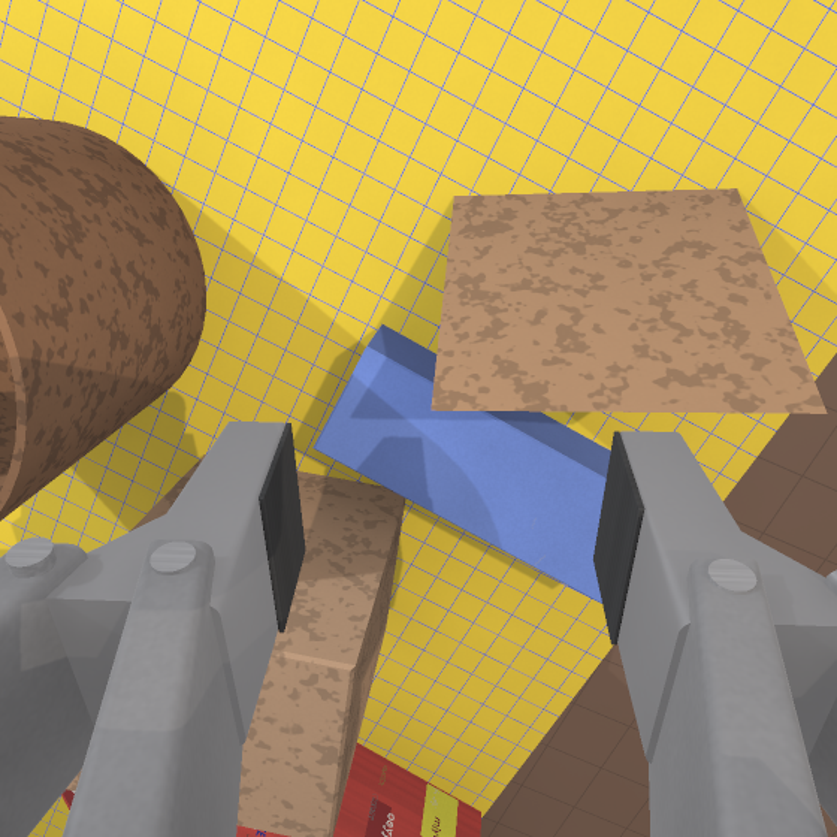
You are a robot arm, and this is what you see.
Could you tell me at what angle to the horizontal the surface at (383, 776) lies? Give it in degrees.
90°
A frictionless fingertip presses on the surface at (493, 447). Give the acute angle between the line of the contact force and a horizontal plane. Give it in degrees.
90°
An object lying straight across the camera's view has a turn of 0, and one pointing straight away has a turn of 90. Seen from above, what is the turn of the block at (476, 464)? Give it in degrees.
28°
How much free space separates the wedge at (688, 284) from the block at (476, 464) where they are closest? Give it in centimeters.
1.0 centimeters
